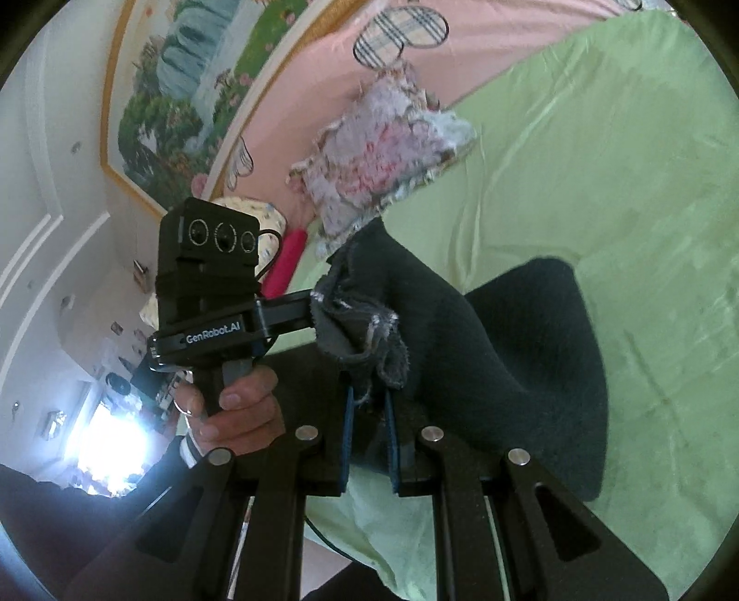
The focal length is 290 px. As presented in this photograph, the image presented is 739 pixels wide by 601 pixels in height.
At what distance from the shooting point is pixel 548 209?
200mm

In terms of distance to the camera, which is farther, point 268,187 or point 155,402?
point 155,402

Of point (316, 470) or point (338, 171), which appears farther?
point (338, 171)

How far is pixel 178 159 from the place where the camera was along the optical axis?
1.03m

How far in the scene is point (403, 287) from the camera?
13.1 centimetres

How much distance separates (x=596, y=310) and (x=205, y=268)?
237 millimetres

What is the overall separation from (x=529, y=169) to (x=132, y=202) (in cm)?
226.3

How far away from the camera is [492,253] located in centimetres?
23.8

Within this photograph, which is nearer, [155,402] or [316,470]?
[316,470]

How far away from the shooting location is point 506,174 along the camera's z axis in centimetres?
28.3

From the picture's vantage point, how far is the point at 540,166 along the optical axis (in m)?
0.23

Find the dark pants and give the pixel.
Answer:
[499, 352]

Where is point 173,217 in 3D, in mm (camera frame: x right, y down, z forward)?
(-121, -55, 142)

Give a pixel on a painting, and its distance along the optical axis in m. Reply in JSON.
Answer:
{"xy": [208, 88], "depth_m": 0.717}

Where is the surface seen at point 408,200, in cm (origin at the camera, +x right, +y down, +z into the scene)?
(7.3, -18.8, 48.3)

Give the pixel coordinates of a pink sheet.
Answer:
(485, 60)

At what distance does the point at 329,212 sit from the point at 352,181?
0.366 feet

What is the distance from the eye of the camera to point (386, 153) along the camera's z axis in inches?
19.07

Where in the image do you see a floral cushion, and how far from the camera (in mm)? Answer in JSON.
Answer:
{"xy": [384, 153], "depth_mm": 488}

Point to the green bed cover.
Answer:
[624, 185]

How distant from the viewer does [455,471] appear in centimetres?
6.3

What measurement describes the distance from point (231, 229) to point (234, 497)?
0.17 meters
